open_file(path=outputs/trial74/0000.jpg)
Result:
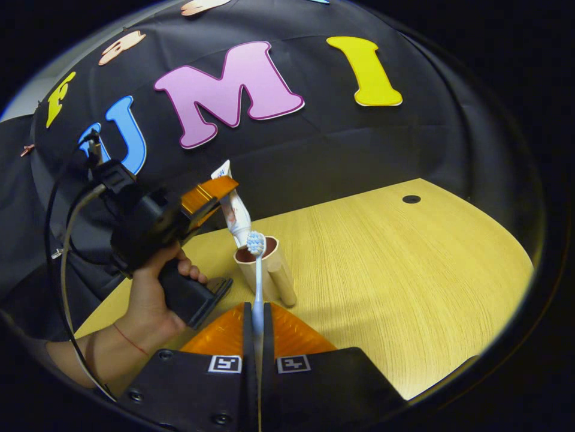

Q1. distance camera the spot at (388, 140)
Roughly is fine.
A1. 467 mm

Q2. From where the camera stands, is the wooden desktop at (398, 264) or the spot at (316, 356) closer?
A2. the spot at (316, 356)

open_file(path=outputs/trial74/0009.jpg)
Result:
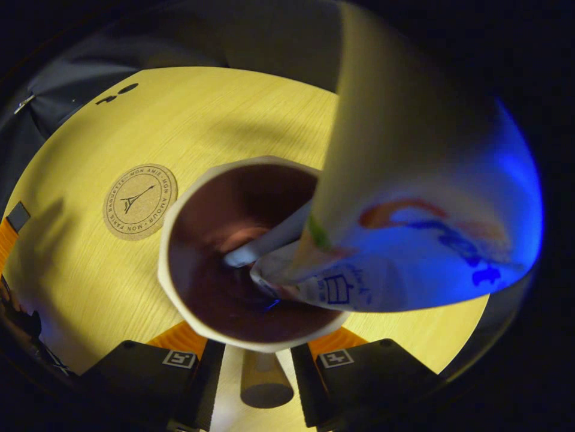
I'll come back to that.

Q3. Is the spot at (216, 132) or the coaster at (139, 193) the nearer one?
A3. the coaster at (139, 193)

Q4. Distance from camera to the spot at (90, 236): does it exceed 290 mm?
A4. no

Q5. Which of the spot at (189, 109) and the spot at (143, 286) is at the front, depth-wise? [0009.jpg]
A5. the spot at (143, 286)

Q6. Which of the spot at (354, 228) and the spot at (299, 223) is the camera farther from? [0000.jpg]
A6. the spot at (299, 223)

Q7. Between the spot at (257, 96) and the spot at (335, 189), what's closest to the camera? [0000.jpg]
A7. the spot at (257, 96)

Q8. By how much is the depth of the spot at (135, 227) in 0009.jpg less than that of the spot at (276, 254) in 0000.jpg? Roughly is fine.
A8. 129 mm

